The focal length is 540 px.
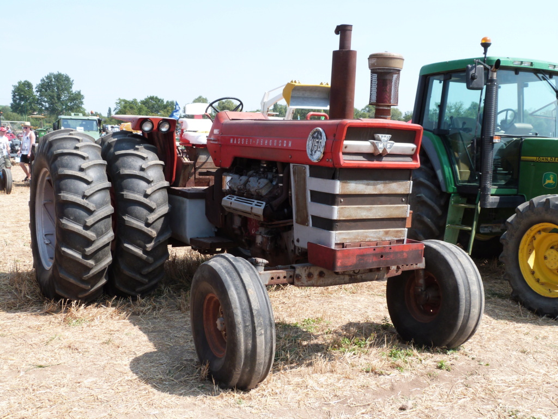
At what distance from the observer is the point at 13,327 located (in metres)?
4.14

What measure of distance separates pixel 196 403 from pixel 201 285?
72 centimetres

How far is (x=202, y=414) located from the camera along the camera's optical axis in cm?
290

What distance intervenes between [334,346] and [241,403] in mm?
1039

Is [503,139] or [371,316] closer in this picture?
[371,316]

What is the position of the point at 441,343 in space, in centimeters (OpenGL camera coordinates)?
(113, -93, -376)

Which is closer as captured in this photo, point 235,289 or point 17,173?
point 235,289

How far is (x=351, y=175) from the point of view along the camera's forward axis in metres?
3.34

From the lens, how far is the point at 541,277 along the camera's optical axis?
494cm

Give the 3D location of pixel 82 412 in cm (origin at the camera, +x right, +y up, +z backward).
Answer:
(-104, -108, -288)

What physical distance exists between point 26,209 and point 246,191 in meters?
7.30

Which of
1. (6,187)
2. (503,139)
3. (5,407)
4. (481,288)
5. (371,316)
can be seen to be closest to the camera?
(5,407)

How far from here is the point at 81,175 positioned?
4273 millimetres

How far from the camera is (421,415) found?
2.95 m

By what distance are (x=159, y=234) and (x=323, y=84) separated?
3408 millimetres

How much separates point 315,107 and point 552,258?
132 inches

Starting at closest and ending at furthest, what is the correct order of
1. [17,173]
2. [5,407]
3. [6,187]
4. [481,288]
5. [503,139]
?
[5,407] → [481,288] → [503,139] → [6,187] → [17,173]

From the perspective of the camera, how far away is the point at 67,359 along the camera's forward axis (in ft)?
11.7

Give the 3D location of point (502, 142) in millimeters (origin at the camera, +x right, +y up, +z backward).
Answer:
(2374, 708, -5750)

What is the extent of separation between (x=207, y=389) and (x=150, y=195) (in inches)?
74.5

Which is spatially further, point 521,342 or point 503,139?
point 503,139

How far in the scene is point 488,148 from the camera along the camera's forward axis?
5.39 meters

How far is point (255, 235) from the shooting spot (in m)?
4.37
